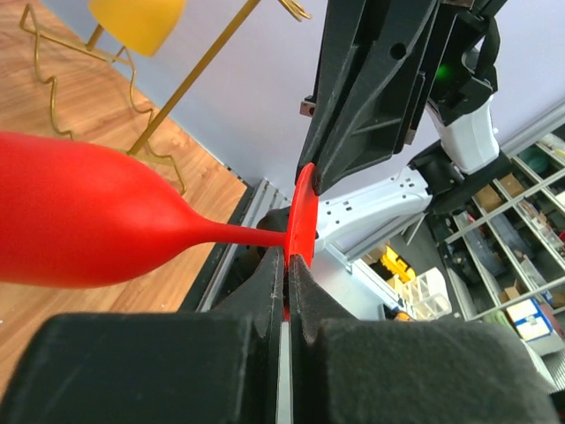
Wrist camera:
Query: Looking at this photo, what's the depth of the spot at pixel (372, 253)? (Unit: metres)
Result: 2.32
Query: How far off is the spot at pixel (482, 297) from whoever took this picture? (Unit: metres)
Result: 4.32
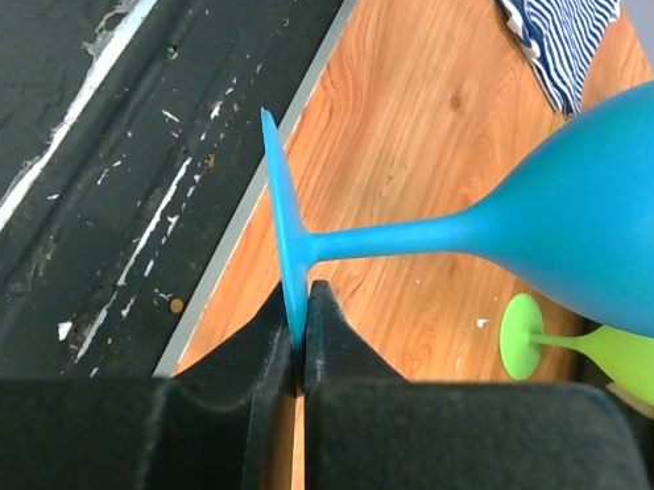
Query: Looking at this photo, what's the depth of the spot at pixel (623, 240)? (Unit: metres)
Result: 0.12
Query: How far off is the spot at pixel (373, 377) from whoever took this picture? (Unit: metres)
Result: 0.08
